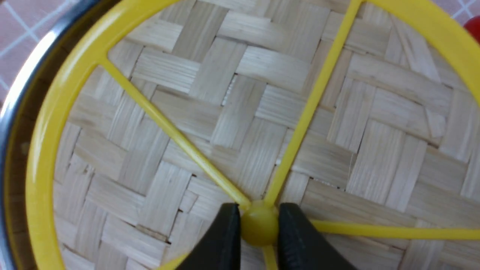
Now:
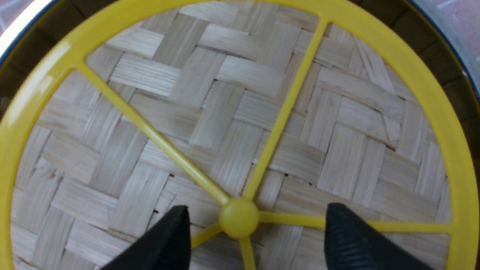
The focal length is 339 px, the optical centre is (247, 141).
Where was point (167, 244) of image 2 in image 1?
on the gripper
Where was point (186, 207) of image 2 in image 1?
on the gripper
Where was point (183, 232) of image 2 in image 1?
on the gripper
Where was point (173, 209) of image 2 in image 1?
on the gripper
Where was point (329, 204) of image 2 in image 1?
on the gripper
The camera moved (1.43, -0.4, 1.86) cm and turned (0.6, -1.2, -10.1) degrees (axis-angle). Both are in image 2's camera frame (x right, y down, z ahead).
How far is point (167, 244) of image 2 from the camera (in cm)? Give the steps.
In image 1: it moves with the camera, so can't triangulate
Depth ≈ 9.0 cm
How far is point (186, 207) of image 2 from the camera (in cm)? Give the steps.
In image 1: it moves with the camera, so can't triangulate
Depth ≈ 11.0 cm
